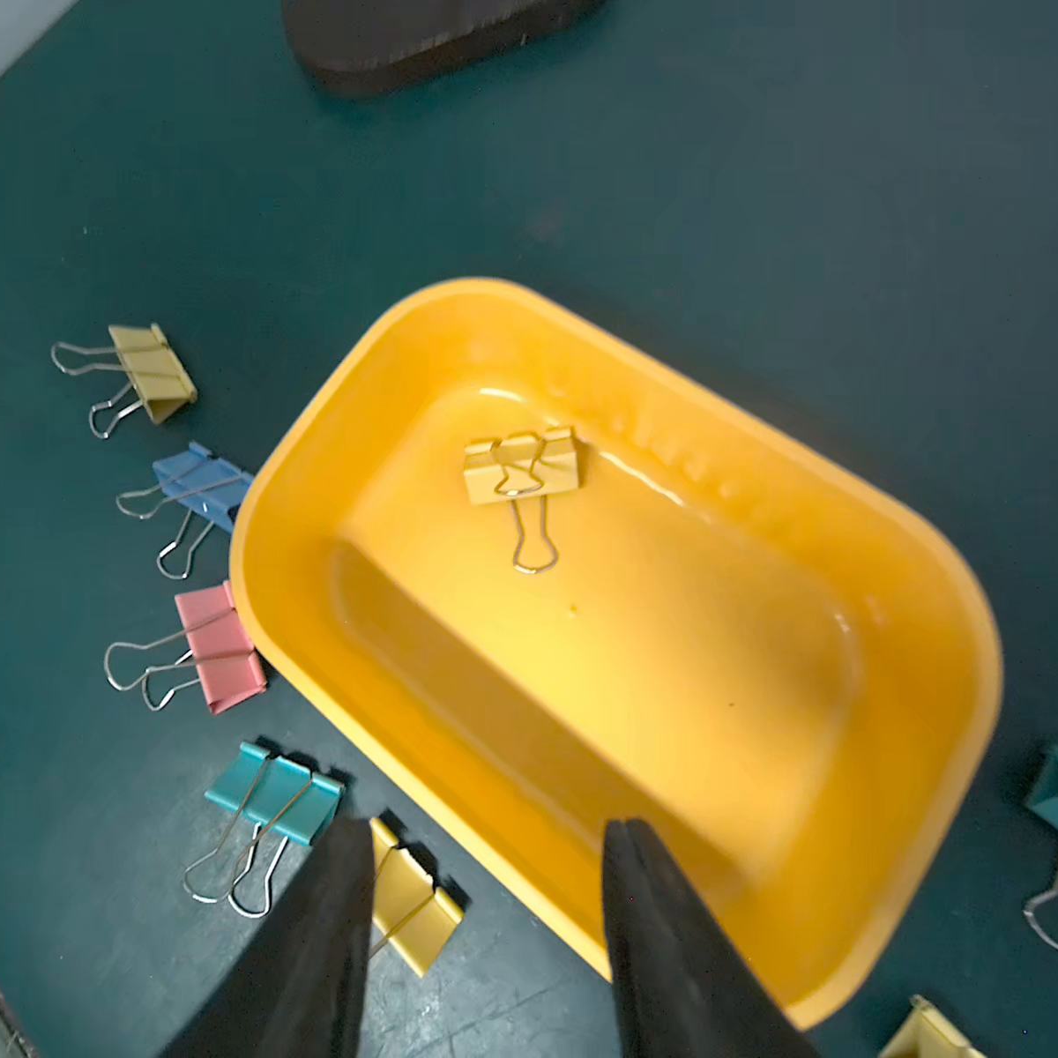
[request] Looking at the picture, what's the actual width of the yellow box at (x=741, y=677) (mm)? Just the number.
[reply] 163
[request] For this photo, is the yellow box at (x=741, y=677) or the yellow binder clip at (x=142, y=354) closer to the camera?
[reply] yellow box
[request] How long does the yellow box at (x=741, y=677) measure from end to end (mm)? Just the number.
[reply] 244
